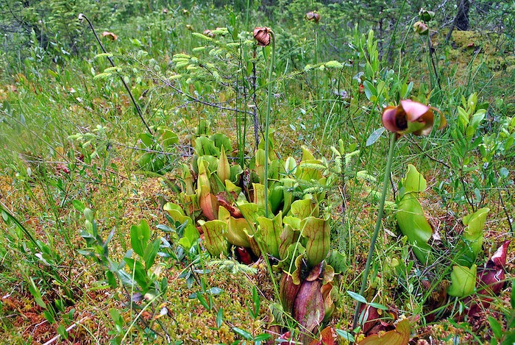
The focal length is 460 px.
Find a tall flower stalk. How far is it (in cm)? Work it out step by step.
Location: (263, 42)
Edge pixels: (265, 26), (276, 296)
Span in the image = √((276 - 265)² + (296 - 26)²) = 270 px
Physical span ≈ 38.9 cm
Depth = focal length · physical span / span in the image = 460 · 38.9 / 270 = 66.3 cm
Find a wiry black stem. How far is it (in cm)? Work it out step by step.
Location: (121, 78)
Edge pixels: (82, 13), (152, 134)
Span in the image = √((152 - 82)² + (134 - 13)²) = 140 px
Physical span ≈ 28.7 cm
Depth = focal length · physical span / span in the image = 460 · 28.7 / 140 = 94.3 cm
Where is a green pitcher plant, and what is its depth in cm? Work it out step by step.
Location: (260, 234)
Edge pixels: (195, 148), (336, 291)
Span in the image = √((336 - 195)² + (291 - 148)²) = 201 px
Physical span ≈ 33.8 cm
Depth = focal length · physical span / span in the image = 460 · 33.8 / 201 = 77.4 cm
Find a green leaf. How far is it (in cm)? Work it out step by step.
Location: (414, 226)
Edge pixels: (405, 194), (426, 262)
Span in the image = √((426 - 405)² + (262 - 194)²) = 71 px
Physical span ≈ 11.4 cm
Depth = focal length · physical span / span in the image = 460 · 11.4 / 71 = 73.9 cm
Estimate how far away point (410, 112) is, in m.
0.446
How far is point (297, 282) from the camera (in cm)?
67.9
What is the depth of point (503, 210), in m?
0.810
